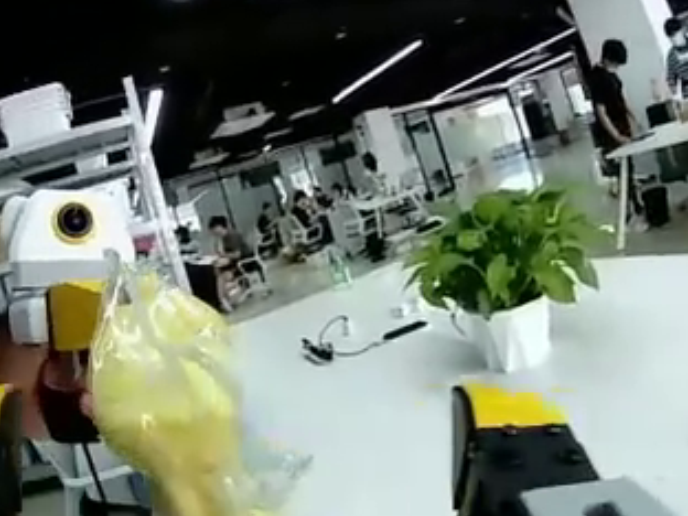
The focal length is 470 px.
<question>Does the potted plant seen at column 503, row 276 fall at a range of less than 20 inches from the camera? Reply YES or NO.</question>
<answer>NO</answer>
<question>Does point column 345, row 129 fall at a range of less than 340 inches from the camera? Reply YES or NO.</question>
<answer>YES</answer>
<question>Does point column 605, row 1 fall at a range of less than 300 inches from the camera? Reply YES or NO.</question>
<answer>YES</answer>
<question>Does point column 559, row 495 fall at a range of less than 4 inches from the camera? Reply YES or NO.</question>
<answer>YES</answer>
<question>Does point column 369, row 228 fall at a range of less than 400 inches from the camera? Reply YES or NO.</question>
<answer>YES</answer>
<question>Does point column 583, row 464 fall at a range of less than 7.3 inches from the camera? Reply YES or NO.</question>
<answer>YES</answer>
